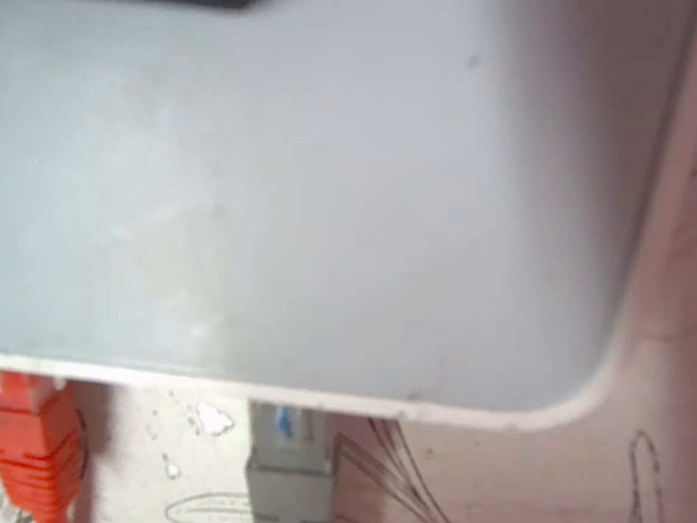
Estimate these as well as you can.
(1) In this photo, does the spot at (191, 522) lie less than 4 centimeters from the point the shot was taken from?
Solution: No.
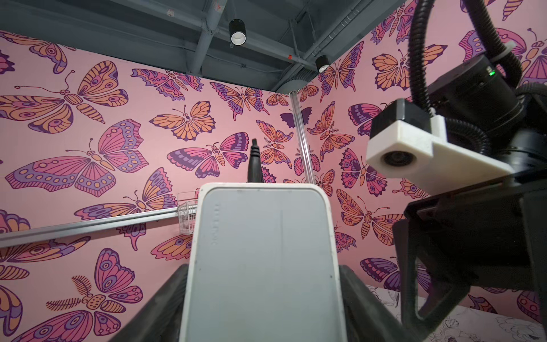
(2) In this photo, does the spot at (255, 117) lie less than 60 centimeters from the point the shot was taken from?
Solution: No.
